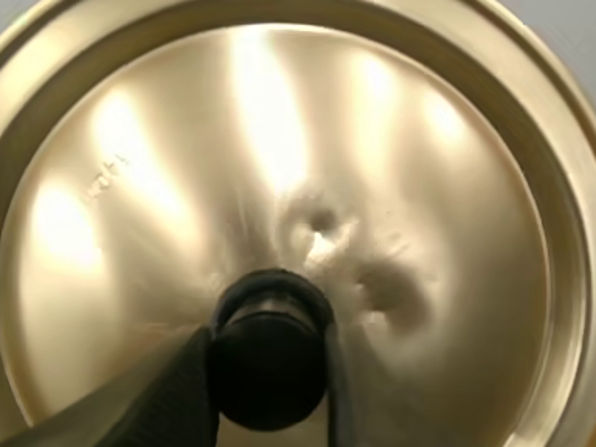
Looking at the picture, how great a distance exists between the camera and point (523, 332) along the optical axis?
0.161 meters

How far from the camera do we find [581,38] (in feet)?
0.997

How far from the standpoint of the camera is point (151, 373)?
10.1 centimetres

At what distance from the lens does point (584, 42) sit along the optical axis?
30.6 centimetres

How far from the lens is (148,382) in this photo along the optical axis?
0.097 metres

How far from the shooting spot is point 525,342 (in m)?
0.161

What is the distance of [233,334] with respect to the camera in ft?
0.401

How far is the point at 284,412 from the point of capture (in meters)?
0.125

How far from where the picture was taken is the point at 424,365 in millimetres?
160
